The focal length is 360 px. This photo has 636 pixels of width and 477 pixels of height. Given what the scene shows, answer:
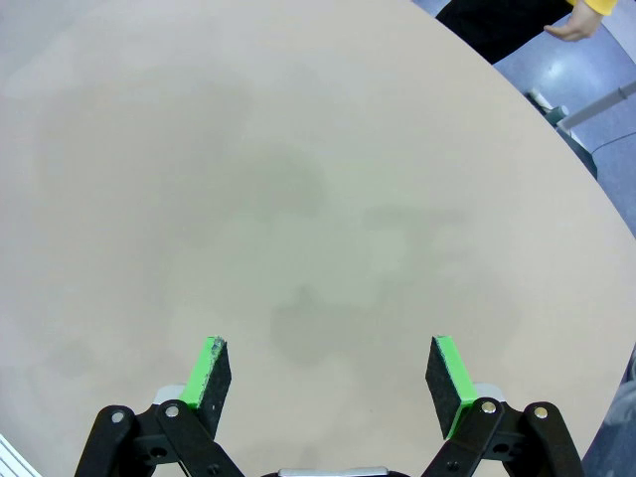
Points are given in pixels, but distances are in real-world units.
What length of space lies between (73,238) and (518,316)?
1.259 ft

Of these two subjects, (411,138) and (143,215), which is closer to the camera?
(143,215)

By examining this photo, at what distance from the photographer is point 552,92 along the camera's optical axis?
4.905 feet

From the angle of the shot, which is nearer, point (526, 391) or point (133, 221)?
point (133, 221)

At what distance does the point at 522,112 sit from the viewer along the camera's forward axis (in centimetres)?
32.2

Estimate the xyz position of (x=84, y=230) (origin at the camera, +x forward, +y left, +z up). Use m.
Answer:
(0.236, 0.180, 0.012)

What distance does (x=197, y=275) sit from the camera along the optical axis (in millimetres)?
248

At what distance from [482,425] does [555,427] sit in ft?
0.074

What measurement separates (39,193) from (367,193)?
27.3 centimetres

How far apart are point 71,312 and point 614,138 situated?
2293 mm

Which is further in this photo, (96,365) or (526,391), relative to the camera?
(526,391)

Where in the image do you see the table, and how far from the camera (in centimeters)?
(248, 149), 26.5 centimeters

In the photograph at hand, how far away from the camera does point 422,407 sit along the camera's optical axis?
0.870ft

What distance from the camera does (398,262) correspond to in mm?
275

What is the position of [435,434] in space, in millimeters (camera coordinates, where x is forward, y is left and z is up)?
(264, -98, -160)

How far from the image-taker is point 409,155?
0.288m

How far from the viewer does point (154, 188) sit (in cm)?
24.9

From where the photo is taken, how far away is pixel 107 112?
0.248 metres
